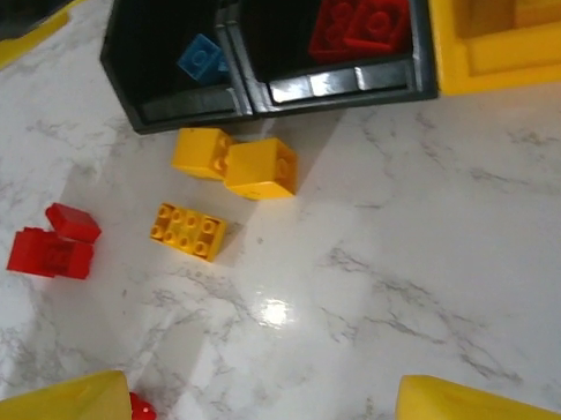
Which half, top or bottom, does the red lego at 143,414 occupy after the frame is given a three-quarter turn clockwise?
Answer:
bottom
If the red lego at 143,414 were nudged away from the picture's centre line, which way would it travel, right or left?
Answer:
left
